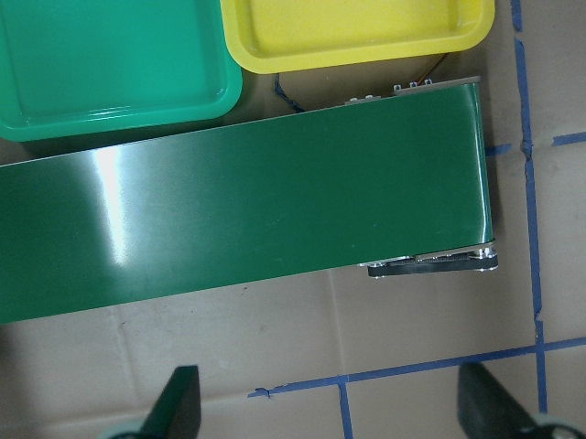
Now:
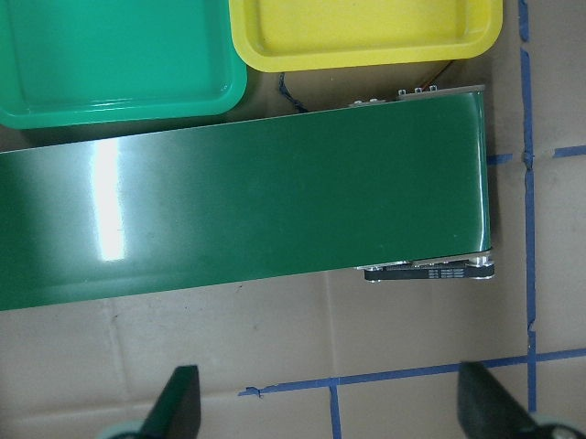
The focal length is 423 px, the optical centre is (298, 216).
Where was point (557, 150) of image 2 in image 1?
[555, 138]
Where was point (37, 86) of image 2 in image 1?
[34, 98]
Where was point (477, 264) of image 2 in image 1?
[480, 256]
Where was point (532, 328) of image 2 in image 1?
[539, 318]
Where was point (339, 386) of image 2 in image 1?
[348, 383]
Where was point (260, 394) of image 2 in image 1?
[269, 395]
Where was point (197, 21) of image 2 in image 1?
[190, 26]
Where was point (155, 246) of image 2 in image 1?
[158, 252]
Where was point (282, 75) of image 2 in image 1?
[277, 76]
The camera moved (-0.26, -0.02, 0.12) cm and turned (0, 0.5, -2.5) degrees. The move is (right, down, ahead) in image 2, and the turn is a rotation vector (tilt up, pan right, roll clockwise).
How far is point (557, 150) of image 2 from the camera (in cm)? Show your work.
Match in image 1: (555, 138)
Lens distortion: small
Corrected for the turn = (555, 138) rotated by (0, -0.5, 2.5) degrees = (553, 150)
Disparity in x = 553 − 557 = -4 px, too small to triangulate
Estimated depth ≈ 46.2 cm
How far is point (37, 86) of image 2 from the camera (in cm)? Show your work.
Match in image 1: (34, 98)
Lens distortion: small
Corrected for the turn = (34, 98) rotated by (0, -0.5, 2.5) degrees = (34, 86)
Disparity in x = 34 − 37 = -3 px, too small to triangulate
Estimated depth ≈ 43.9 cm
